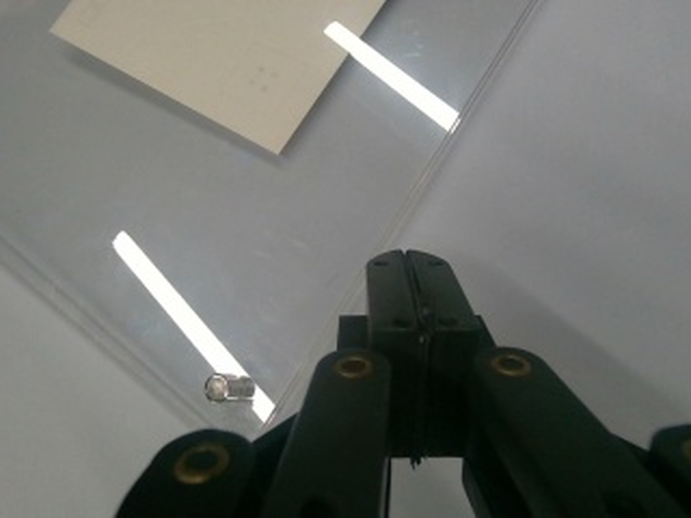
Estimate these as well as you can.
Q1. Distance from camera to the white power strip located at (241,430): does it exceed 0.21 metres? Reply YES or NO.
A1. not in view

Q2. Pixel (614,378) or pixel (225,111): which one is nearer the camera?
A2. pixel (614,378)

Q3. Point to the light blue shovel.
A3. not visible

